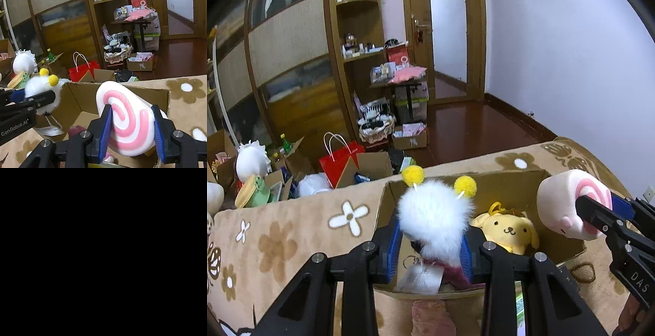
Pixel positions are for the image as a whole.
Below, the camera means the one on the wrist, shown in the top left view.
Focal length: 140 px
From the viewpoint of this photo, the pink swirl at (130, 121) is 112 mm away.
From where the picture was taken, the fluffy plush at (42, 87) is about 181 mm away.
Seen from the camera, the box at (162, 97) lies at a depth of 220 mm.
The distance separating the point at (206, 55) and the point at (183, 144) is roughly 1663 mm.
